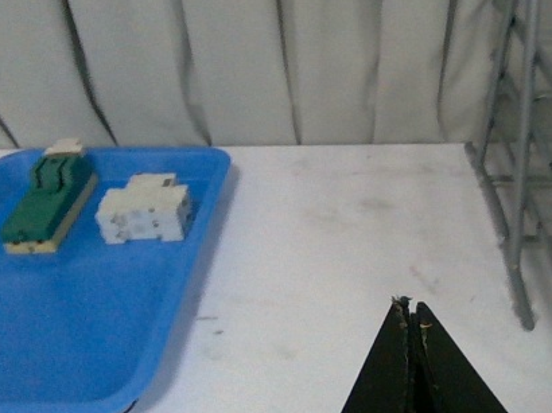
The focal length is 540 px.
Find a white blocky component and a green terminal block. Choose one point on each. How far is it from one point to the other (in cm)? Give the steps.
White blocky component: pixel (146, 210), depth: about 49.3 cm
Green terminal block: pixel (45, 202), depth: about 51.5 cm
Difference in the image plane: about 10.7 cm
Depth difference = 51.5 - 49.3 = 2.2 cm
Distance = sqrt(difference in the image plane^2 + depth difference^2) = sqrt(10.7^2 + 2.2^2) = 10.9 cm
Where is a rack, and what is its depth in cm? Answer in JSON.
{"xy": [527, 193], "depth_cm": 43.9}
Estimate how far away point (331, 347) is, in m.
0.409
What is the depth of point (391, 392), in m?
0.074
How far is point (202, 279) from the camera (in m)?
0.472
